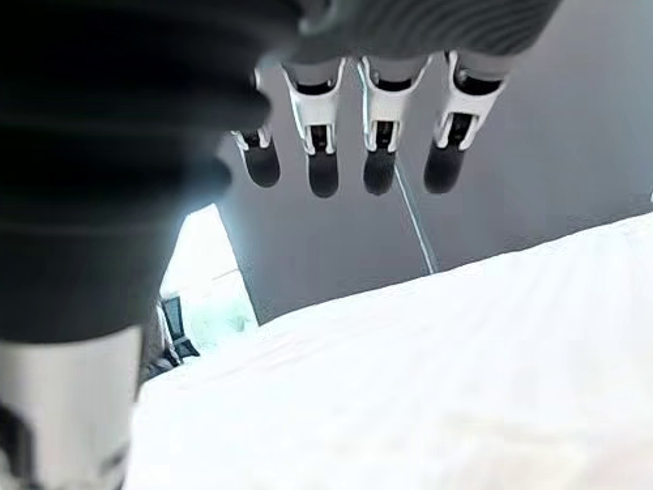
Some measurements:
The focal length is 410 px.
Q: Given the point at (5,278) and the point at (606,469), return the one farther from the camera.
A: The point at (606,469)
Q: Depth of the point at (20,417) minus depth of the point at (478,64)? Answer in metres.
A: -0.049 metres
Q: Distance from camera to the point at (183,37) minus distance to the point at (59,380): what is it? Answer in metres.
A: -0.020 metres
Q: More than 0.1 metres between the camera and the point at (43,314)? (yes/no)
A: No
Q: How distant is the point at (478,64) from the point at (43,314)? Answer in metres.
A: 0.128 metres
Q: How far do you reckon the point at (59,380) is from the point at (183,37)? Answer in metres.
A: 0.067 metres
